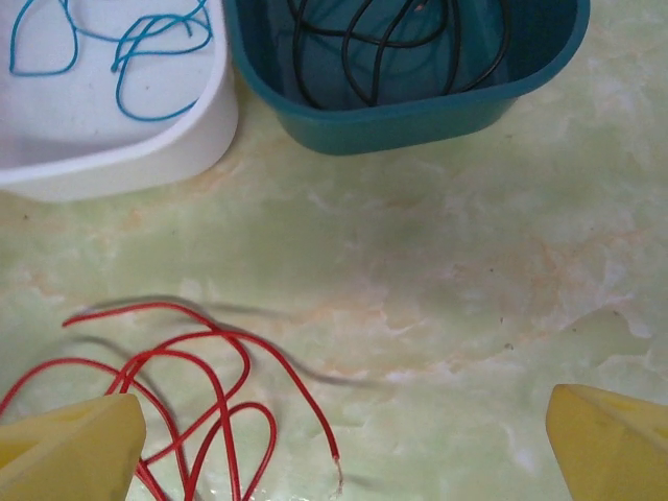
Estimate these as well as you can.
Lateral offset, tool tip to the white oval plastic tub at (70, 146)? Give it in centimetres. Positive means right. -16.4
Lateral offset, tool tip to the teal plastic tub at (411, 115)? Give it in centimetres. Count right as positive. +3.1
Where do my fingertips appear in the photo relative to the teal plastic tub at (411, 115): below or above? below
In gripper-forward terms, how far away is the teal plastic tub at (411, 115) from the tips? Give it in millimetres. 115
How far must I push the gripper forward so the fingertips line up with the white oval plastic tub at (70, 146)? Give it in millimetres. 179
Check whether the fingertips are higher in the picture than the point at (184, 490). yes
